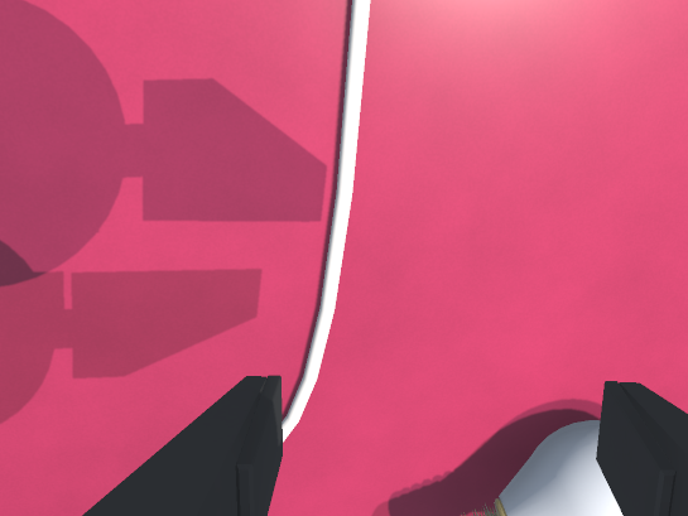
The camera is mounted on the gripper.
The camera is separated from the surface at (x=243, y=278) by 23 cm.
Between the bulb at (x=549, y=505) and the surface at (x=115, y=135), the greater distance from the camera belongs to the bulb at (x=549, y=505).
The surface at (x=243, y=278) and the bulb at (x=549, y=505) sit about 12 cm from each other.
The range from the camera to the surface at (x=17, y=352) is 23 cm.
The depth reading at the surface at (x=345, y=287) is 24 cm.
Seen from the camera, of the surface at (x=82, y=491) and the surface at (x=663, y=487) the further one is the surface at (x=82, y=491).
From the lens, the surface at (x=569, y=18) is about 20 cm away.
